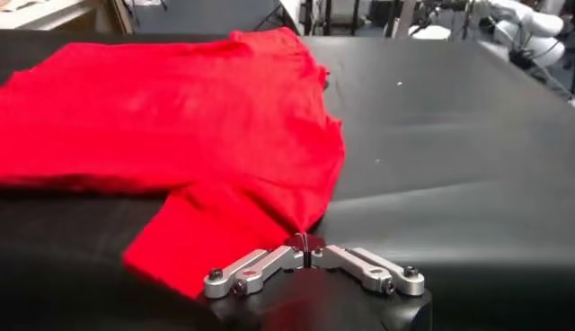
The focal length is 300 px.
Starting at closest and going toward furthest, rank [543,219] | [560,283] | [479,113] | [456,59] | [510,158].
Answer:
[560,283]
[543,219]
[510,158]
[479,113]
[456,59]

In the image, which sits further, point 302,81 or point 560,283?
point 302,81

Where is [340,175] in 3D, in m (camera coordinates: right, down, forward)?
(0.059, 0.006, 0.345)

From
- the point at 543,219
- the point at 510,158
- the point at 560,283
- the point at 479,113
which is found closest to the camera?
the point at 560,283

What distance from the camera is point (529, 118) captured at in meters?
0.449

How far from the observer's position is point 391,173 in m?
0.351

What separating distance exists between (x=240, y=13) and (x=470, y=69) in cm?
381.8

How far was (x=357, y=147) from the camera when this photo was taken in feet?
1.266

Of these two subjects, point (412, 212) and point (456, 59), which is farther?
point (456, 59)

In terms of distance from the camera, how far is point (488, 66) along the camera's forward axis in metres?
0.595

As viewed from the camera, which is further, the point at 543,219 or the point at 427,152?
the point at 427,152

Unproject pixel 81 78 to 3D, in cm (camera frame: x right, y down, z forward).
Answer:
(-34.3, -15.1, 48.3)

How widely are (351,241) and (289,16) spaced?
10.340 ft

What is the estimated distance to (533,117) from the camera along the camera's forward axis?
45.1 cm

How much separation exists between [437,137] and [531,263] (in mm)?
193

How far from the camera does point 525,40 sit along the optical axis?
143.8cm

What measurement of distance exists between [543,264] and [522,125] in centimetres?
25.5

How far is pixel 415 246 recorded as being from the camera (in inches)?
10.88

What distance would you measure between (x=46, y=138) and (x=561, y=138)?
0.684m

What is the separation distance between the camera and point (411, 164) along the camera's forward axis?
364 millimetres

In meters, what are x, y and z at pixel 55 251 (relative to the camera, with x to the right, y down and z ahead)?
(-0.209, 0.072, 0.262)

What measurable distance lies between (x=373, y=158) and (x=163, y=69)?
15.35 inches

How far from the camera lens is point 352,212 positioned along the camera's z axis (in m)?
0.305
